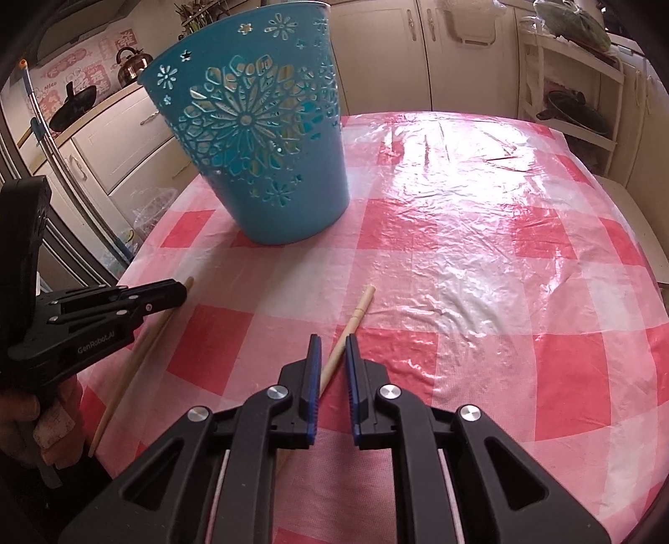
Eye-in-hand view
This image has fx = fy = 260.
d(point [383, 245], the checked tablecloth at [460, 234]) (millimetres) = 55
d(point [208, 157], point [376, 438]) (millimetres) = 160
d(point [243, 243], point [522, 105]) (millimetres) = 1080
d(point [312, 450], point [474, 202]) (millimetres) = 198
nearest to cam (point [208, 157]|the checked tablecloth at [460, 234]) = point [208, 157]
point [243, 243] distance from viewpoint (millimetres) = 203
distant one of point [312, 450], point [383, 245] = point [383, 245]
